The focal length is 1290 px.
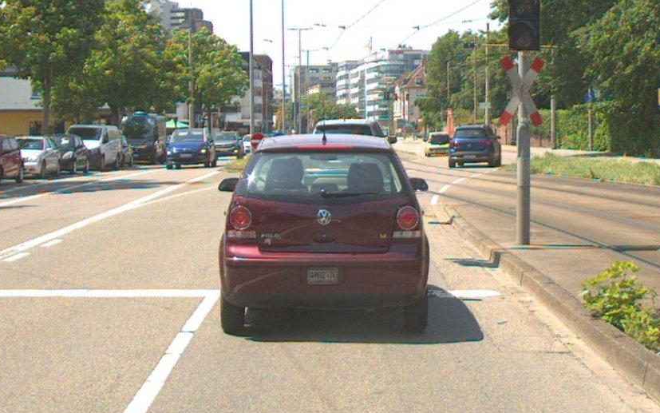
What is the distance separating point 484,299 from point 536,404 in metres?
4.53

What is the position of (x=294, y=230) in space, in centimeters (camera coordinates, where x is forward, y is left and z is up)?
(917, 25, -16)

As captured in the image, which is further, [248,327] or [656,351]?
[248,327]

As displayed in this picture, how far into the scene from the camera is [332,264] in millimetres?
9112

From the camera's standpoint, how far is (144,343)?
9.42m

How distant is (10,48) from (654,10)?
26239 mm

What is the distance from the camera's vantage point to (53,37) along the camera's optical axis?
187 ft

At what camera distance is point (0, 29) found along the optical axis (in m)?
48.9

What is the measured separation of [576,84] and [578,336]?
53.2 meters

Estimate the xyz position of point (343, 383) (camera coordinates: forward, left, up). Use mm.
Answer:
(7942, -84, -1022)

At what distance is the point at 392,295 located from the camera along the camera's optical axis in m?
9.21

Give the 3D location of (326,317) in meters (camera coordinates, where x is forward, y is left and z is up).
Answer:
(9.36, 0.02, -0.76)

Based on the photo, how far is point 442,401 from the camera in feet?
24.7

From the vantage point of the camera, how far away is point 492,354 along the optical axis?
29.7 ft

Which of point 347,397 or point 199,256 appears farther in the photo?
point 199,256

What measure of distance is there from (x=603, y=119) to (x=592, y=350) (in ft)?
197

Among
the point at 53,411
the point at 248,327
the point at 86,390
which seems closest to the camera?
the point at 53,411

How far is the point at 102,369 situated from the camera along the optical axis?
841cm

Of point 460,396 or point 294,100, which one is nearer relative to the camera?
point 460,396

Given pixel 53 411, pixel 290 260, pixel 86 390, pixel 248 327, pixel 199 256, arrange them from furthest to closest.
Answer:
pixel 199 256 → pixel 248 327 → pixel 290 260 → pixel 86 390 → pixel 53 411

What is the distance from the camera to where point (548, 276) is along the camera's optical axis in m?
12.3

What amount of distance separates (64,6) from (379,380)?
168ft

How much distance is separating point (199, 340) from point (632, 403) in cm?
338
